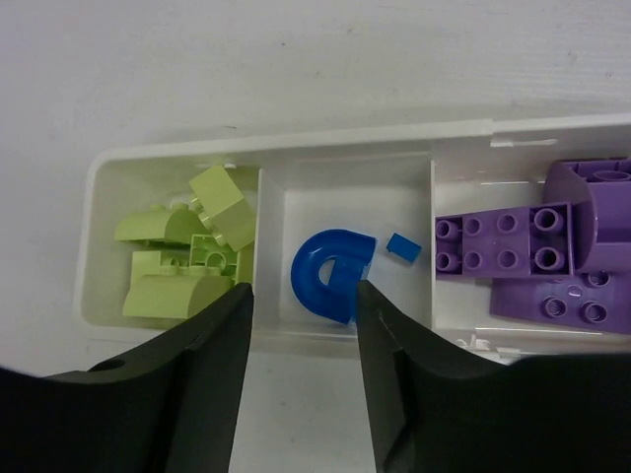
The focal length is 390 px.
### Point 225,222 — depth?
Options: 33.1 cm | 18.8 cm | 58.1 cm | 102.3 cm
18.8 cm

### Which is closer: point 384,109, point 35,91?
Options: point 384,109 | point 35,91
point 384,109

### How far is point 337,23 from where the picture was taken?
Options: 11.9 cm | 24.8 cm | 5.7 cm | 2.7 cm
24.8 cm

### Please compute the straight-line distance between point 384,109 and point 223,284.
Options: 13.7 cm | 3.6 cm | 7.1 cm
13.7 cm

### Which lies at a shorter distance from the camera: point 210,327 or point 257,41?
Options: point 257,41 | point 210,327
point 210,327

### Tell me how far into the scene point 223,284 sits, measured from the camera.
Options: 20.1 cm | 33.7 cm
20.1 cm

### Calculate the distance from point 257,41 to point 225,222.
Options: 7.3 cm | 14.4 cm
14.4 cm

